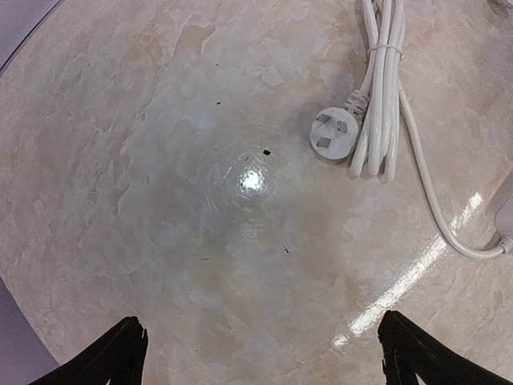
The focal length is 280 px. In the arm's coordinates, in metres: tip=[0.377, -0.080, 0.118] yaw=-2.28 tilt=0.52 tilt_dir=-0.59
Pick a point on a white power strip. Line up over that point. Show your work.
White power strip: pixel (380, 95)
Spot straight below the gripper: (270, 270)
Error right in the image: about 0.077 m
Error up in the image: about 0.116 m
Image right, in the arm's axes = (cos(yaw), sin(yaw)) = (cos(-2.28), sin(-2.28)) = (-0.651, -0.759)
Image up, in the arm's axes = (-sin(yaw), cos(yaw)) = (0.759, -0.651)
Move = error right * image right + error up * image up = 0.077 * (-0.651, -0.759) + 0.116 * (0.759, -0.651) = (0.038, -0.134) m
Target = tip + move = (0.377, -0.080) + (0.038, -0.134) = (0.415, -0.214) m
Distance to move = sqrt(0.038^2 + (-0.134)^2) = 0.139 m
Lined up before moving (within 0.02 m)? 0.139 >= 0.02, so no
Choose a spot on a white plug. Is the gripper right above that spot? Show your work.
White plug: pixel (333, 134)
Spot straight below the gripper: (270, 270)
Error right in the image: about 0.045 m
Error up in the image: about 0.093 m
Image right, in the arm's axes = (cos(yaw), sin(yaw)) = (cos(-2.28), sin(-2.28)) = (-0.651, -0.759)
Image up, in the arm's axes = (-sin(yaw), cos(yaw)) = (0.759, -0.651)
Move = error right * image right + error up * image up = 0.045 * (-0.651, -0.759) + 0.093 * (0.759, -0.651) = (0.041, -0.095) m
Target = tip + move = (0.377, -0.080) + (0.041, -0.095) = (0.418, -0.175) m
Distance to move = sqrt(0.041^2 + (-0.095)^2) = 0.103 m
Lined up (within 0.02 m)? 0.103 >= 0.02, so no
